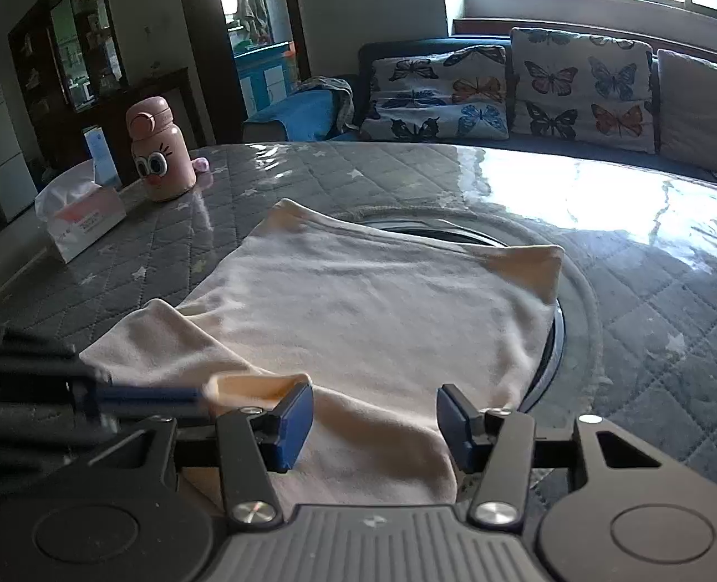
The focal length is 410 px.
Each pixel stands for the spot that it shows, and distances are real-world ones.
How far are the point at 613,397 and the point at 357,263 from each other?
0.752ft

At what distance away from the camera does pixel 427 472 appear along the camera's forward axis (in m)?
0.18

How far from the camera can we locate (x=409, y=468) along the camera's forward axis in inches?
7.20

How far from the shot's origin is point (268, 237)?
39.7cm

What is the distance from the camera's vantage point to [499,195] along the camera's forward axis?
0.42 metres

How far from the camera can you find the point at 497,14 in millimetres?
1907

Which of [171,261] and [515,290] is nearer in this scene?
[515,290]

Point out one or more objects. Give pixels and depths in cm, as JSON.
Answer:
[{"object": "pink bottle", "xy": [158, 159], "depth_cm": 51.4}, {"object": "tissue box", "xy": [81, 220], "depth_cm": 47.4}]

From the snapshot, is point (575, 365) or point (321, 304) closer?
point (575, 365)

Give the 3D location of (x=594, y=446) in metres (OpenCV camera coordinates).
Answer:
(0.048, 0.032, 0.070)

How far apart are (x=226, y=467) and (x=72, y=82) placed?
5.05 m

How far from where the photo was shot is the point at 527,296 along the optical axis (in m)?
0.28

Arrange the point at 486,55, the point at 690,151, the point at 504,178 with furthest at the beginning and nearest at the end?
the point at 486,55
the point at 690,151
the point at 504,178

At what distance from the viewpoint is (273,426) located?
0.10 meters

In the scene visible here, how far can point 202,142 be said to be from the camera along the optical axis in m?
2.68

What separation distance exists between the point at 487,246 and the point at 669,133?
154.8cm

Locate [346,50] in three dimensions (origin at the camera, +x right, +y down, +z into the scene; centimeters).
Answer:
(-7.0, -123.9, 187.2)

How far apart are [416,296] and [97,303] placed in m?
0.33
